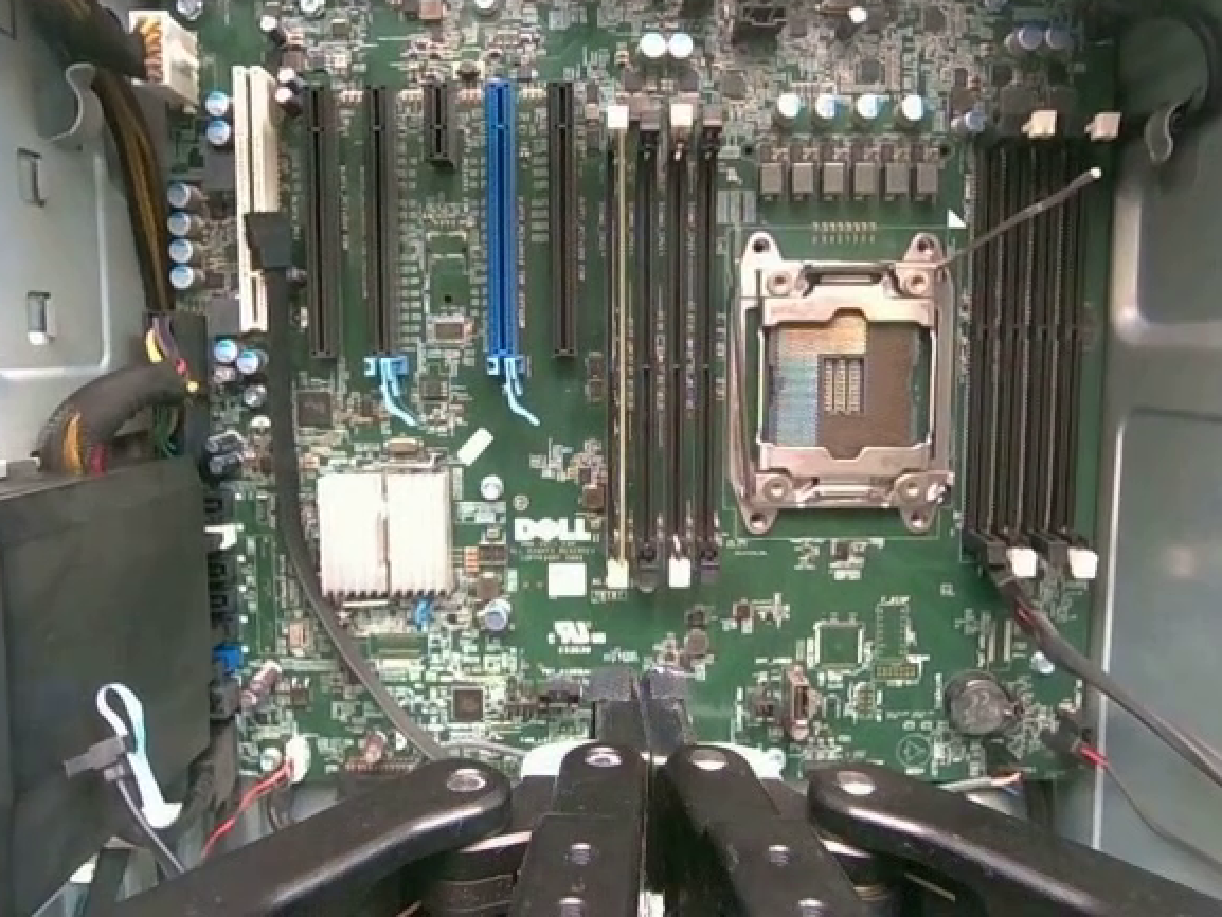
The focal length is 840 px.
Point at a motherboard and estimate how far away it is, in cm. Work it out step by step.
Location: (670, 386)
Edge pixels: (215, 373), (1100, 346)
Size in the image = √((1100 − 215)² + (373 − 346)²) = 885 px
Physical size ≈ 30.4 cm
Depth = focal length × physical size ÷ size in the image = 840 × 30.4 ÷ 885 = 28.9 cm
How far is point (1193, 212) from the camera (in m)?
0.255
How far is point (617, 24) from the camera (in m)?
0.280
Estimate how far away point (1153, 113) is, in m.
0.267
